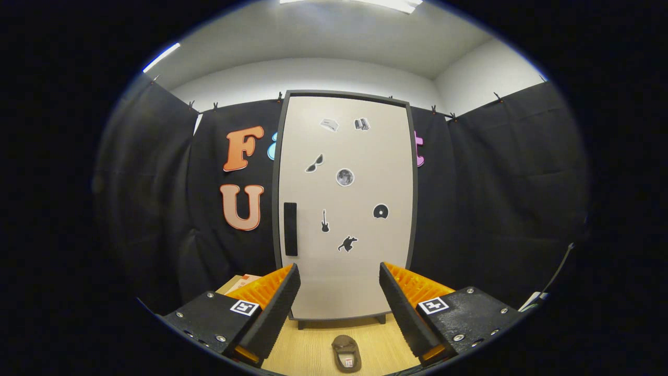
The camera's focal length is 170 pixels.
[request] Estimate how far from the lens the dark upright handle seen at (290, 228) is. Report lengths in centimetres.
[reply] 36.3
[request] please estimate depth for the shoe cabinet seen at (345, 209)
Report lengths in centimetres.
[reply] 40.8
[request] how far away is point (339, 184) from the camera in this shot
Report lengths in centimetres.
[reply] 40.7
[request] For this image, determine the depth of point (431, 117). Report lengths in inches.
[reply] 45.0
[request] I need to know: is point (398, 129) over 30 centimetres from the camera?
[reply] Yep.
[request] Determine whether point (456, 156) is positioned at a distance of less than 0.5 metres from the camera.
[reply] Nope.
